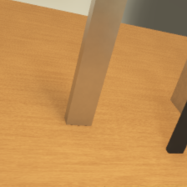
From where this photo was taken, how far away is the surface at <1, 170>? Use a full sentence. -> The surface at <1, 170> sits 173.7 cm from the camera.
